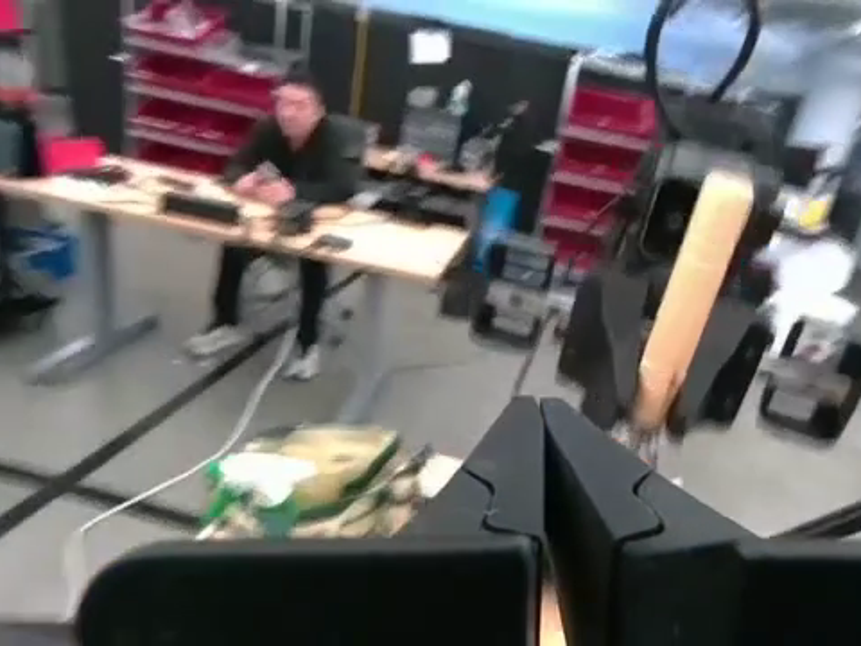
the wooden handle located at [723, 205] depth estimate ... 194 mm
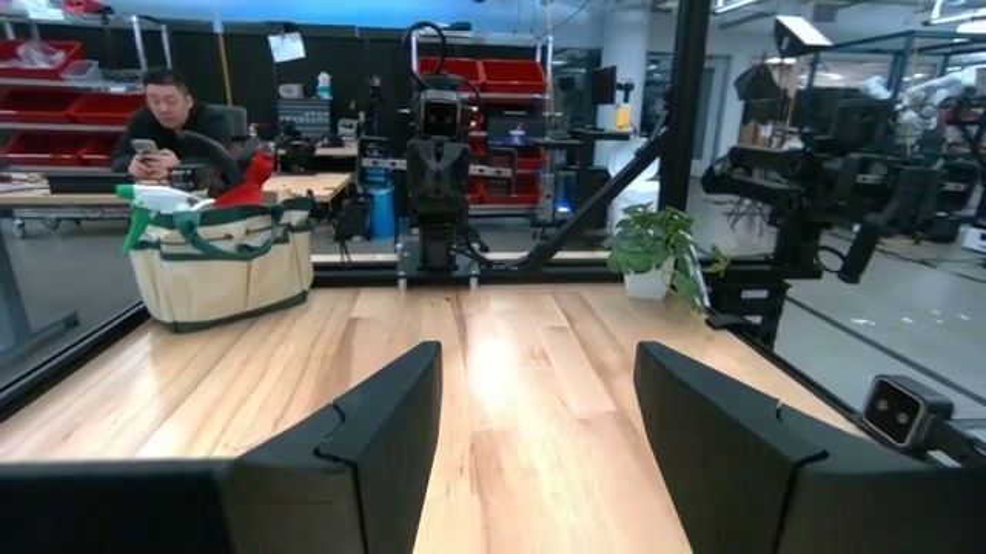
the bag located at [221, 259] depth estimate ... 563 mm
